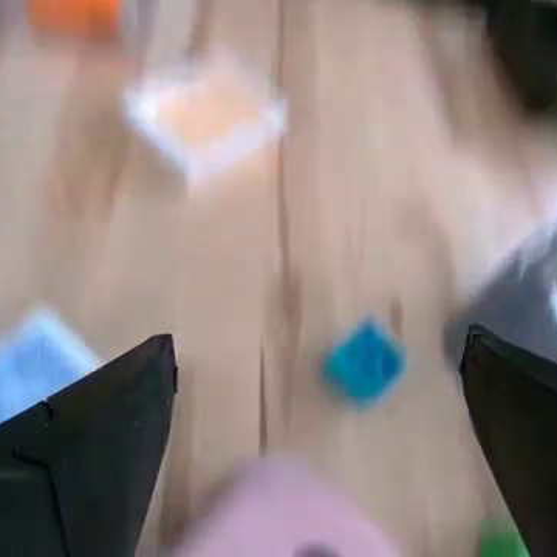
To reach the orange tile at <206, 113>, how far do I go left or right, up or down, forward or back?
0.058 meters to the left, 0.039 meters up, 0.235 meters forward
